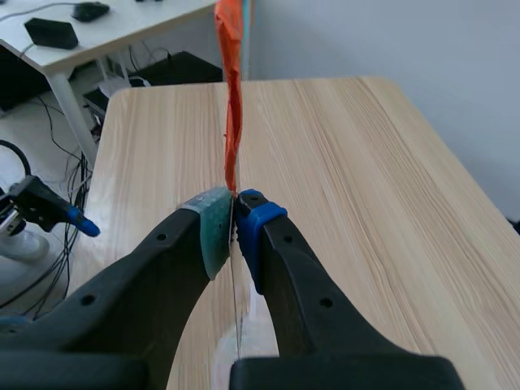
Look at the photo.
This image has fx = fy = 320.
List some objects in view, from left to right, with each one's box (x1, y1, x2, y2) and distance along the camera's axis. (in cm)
- white desk: [0, 0, 216, 165]; 83.6 cm
- black box: [24, 18, 79, 50]; 71.0 cm

